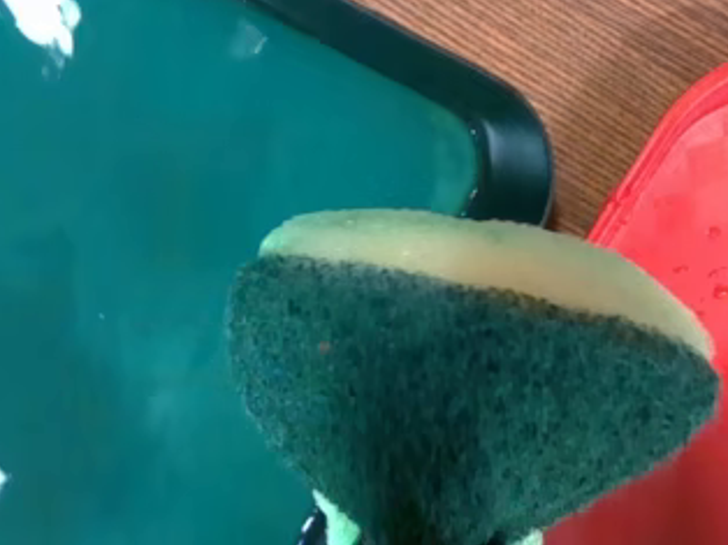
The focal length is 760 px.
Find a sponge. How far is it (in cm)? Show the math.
Pixel: (469, 362)
Endpoints: (262, 250), (557, 518)
Apparent size = sqrt((557 - 262)^2 + (518 - 250)^2) = 399 px
Physical size ≈ 4.6 cm
Depth = focal length * physical size / apparent size = 760 * 4.6 / 399 = 8.8 cm
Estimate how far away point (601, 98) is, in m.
0.21
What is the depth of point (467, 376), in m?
0.08
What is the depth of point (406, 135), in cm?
20.5
